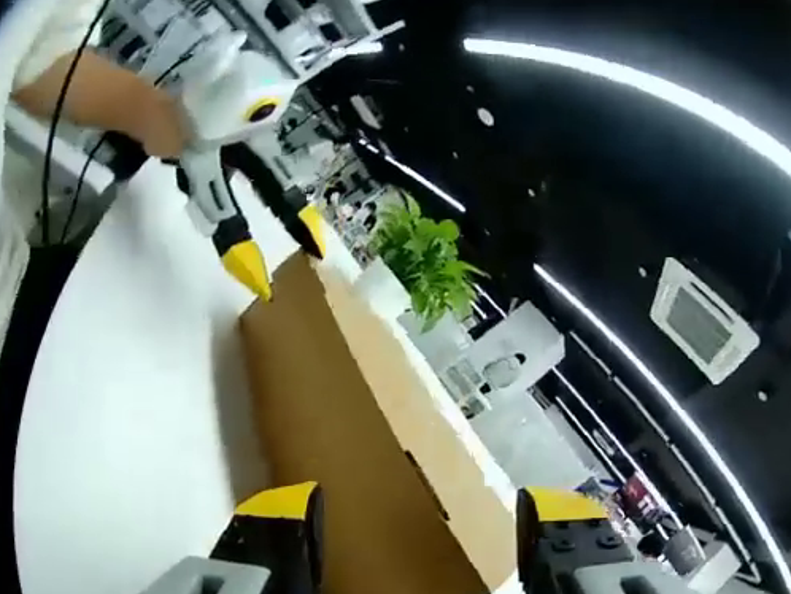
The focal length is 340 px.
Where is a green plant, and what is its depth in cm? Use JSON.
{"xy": [416, 245], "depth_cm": 78.8}
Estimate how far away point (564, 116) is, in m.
1.958
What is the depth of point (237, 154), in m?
0.221
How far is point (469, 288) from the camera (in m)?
0.898
